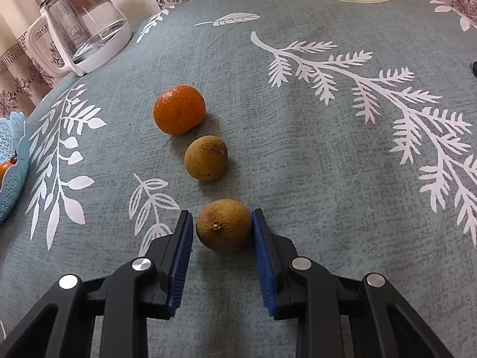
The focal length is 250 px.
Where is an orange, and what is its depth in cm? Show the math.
Pixel: (177, 110)
Edges: (157, 124), (201, 95)
Apparent span = sqrt((201 - 157)^2 + (124 - 95)^2) = 53 px
Actual span ≈ 3.9 cm
Depth = focal length * actual span / apparent span = 250 * 3.9 / 53 = 18.4 cm
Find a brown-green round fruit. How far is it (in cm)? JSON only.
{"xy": [224, 219], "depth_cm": 11.1}
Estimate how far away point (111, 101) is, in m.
0.282
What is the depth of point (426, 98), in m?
0.129
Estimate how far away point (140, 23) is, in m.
0.494
